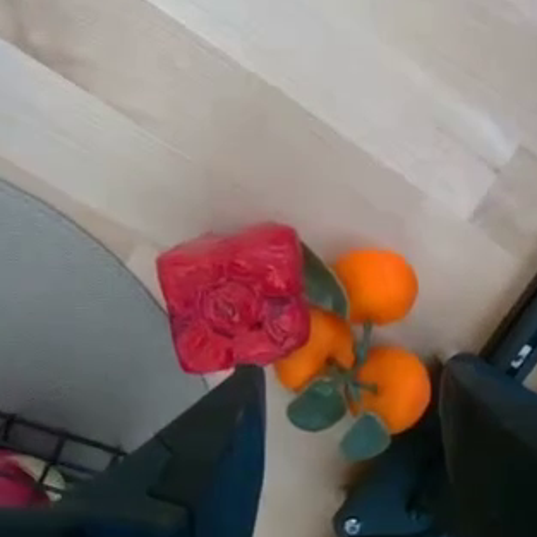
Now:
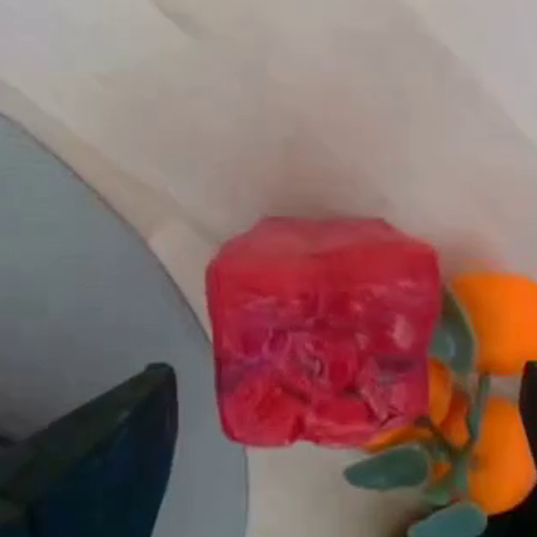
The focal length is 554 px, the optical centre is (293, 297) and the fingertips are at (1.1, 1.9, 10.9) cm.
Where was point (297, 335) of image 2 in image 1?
[215, 291]
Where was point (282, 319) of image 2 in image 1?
[204, 282]
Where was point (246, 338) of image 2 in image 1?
[185, 299]
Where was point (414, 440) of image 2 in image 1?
[323, 374]
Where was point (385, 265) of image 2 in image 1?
[263, 240]
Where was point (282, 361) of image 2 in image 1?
[210, 311]
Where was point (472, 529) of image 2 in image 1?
[381, 443]
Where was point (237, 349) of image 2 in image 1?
[180, 306]
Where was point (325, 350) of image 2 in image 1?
[233, 298]
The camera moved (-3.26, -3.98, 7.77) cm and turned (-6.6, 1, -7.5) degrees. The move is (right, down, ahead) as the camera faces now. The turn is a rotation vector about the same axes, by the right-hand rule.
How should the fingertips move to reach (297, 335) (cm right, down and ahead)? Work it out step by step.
In image 1: (215, 291)
Lens distortion: small
With the camera's turn undone = (215, 291) rotated by (6.6, -1, 7.5) degrees = (210, 216)
Parallax in y = 216 − 335 = -119 px
Pixels from centre = 216 − 297 = -81 px
Depth = (focal length × move down − pixels from centre × move ahead) ÷ parallax = (554 × (-3.98) − (-81) × 7.77) ÷ (-119) = (-2204.92 − (-629.37)) ÷ (-119) = -1575.55 ÷ (-119) = 13.2 cm
Right of the camera = (x − centre x) × depth ÷ focal length = (297 − 293) × 13.2 ÷ 554 = 0.1 cm
Down from the camera = (y − centre y) × depth ÷ focal length = (335 − 297) × 13.2 ÷ 554 = 0.9 cm
Offset = (right, down, depth) − fingertips = (0.1, 0.9, 13.2) − (1.1, 1.9, 10.9) = (-1.0, -1.0, 2.3) cm
If I closed now, would that point be between the fingertips? no
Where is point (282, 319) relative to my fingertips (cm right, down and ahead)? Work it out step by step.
In image 1: (204, 282)
Lens distortion: small
With the camera's turn undone = (204, 282) rotated by (6.6, -1, 7.5) degrees = (200, 205)
Parallax in y = 205 − 319 = -114 px
Pixels from centre = 205 − 297 = -92 px
Depth = (focal length × move down − pixels from centre × move ahead) ÷ parallax = (554 × (-3.98) − (-92) × 7.77) ÷ (-114) = (-2204.92 − (-714.84)) ÷ (-114) = -1490.08 ÷ (-114) = 13.1 cm
Right of the camera = (x − centre x) × depth ÷ focal length = (282 − 293) × 13.1 ÷ 554 = -0.3 cm
Down from the camera = (y − centre y) × depth ÷ focal length = (319 − 297) × 13.1 ÷ 554 = 0.5 cm
Offset = (right, down, depth) − fingertips = (-0.3, 0.5, 13.1) − (1.1, 1.9, 10.9) = (-1.4, -1.4, 2.2) cm
If I closed now, would that point be between the fingertips? no
